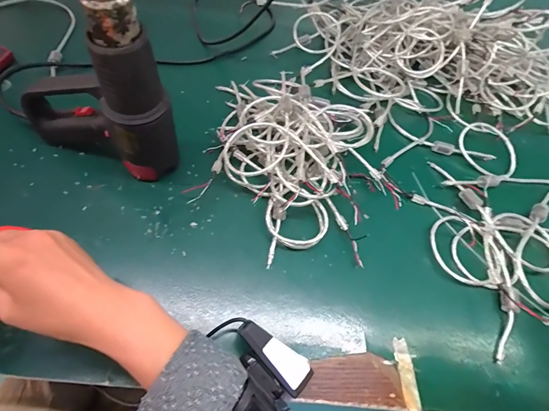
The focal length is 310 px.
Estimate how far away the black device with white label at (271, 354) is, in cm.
27.1
